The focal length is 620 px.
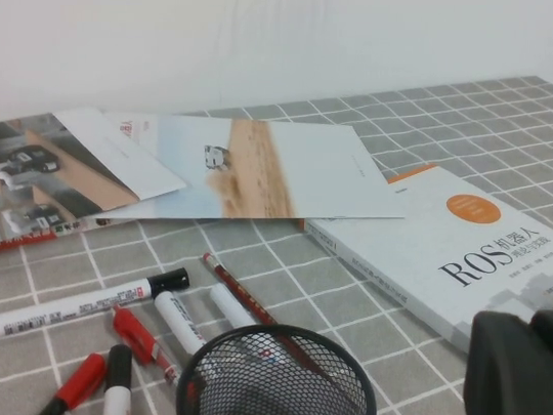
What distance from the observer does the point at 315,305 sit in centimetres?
48.1

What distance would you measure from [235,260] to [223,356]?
0.707 ft

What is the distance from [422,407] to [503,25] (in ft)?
2.200

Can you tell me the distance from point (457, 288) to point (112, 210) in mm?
292

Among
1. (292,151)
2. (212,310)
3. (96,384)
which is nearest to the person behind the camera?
(96,384)

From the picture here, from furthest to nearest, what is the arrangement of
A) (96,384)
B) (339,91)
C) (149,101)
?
(339,91), (149,101), (96,384)

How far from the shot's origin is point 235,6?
2.345 ft

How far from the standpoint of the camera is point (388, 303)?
48.8cm

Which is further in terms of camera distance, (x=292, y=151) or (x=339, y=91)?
(x=339, y=91)

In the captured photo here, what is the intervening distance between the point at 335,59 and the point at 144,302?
1.528 ft

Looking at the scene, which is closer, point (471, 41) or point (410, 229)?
point (410, 229)

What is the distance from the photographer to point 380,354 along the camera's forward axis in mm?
442

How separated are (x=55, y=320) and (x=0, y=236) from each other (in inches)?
3.70

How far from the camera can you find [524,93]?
0.904 meters

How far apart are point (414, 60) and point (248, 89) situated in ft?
0.811

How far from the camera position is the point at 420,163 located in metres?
0.694

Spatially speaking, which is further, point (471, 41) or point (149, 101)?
point (471, 41)

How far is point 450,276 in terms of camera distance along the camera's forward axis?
0.499 meters

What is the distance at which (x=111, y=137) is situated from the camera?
63.9cm

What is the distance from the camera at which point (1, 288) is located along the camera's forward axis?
0.469 meters

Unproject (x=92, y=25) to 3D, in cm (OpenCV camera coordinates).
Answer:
(-19.1, -19.0, 65.9)

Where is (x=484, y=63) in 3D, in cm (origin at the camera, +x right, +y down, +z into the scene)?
(30.6, -21.2, 92.1)

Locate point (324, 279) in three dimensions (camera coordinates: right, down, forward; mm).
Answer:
(39, 59, 508)
